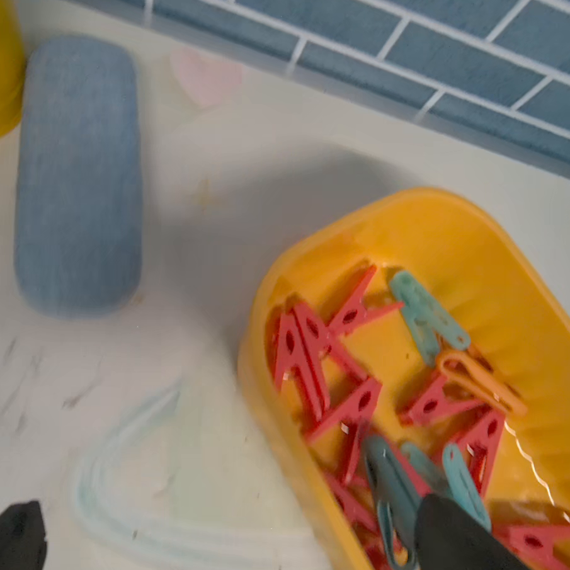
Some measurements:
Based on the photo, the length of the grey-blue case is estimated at 154 millimetres.
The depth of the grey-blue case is 212 millimetres.
